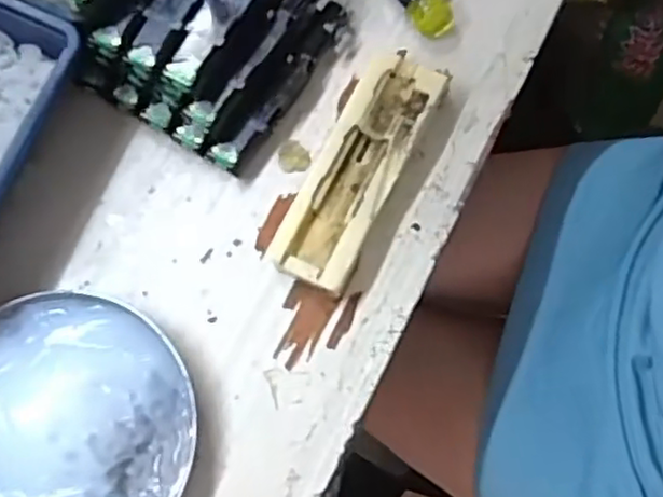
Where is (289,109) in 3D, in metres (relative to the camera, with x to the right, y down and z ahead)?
(-0.025, -0.082, 0.436)

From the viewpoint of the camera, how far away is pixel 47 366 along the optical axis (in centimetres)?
38.9

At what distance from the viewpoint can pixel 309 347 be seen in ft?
1.34

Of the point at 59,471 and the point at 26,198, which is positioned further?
the point at 26,198

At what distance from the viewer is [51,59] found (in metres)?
0.42

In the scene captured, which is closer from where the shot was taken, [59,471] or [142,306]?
[59,471]

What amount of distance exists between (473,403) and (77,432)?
306 millimetres

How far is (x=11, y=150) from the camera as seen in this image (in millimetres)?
398

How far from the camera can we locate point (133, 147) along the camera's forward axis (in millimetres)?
442

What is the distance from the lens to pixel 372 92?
42.2cm

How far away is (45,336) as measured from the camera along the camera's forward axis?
0.40 metres

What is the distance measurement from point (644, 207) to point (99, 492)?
379mm

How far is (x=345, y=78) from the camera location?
1.476ft

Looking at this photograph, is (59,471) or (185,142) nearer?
(59,471)

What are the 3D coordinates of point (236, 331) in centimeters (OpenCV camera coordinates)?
(-5.2, 4.5, 41.4)

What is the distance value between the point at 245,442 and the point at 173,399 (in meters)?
0.04

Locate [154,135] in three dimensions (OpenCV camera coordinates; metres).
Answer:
(-0.104, -0.067, 0.439)

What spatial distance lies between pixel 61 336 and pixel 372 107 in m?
0.21

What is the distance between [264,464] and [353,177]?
0.531 feet

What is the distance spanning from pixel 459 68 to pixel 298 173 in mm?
116

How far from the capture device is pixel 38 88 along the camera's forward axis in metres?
0.41
